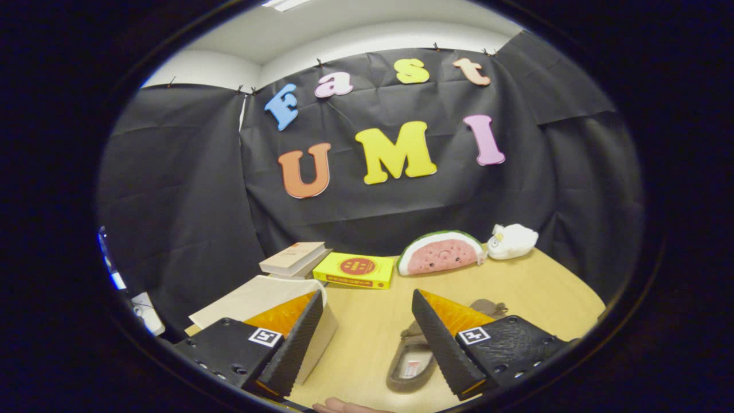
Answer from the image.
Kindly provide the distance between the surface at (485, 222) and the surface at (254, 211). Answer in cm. 135.0 cm.
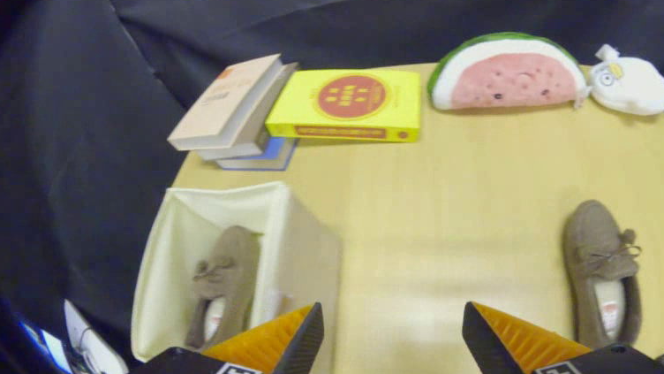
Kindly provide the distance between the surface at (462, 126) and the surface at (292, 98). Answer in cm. 31.5 cm.
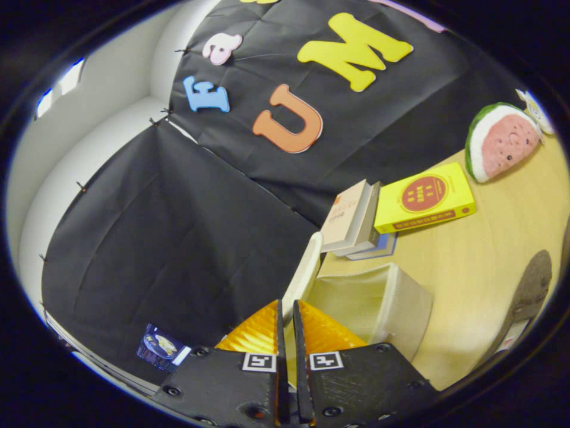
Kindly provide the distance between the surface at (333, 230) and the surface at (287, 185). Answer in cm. 54.1 cm.
